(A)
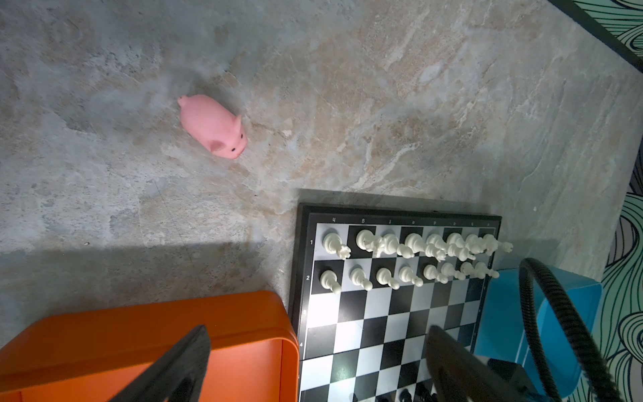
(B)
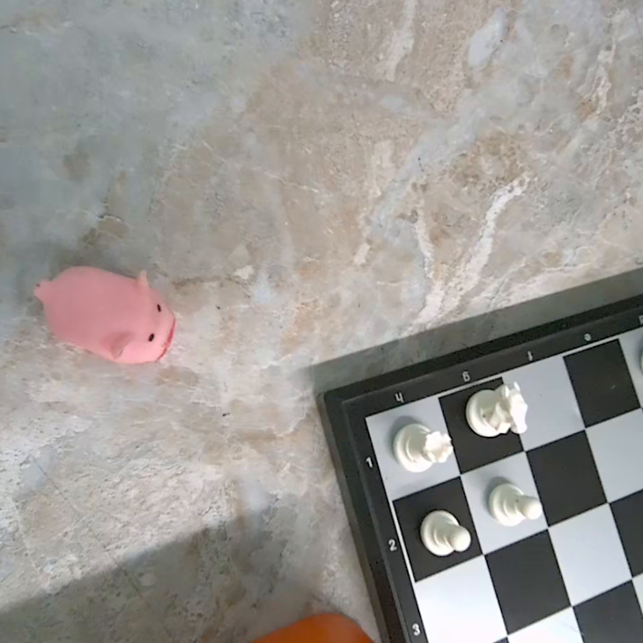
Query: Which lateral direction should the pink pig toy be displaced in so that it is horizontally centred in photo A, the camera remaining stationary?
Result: right
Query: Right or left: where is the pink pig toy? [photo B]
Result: left
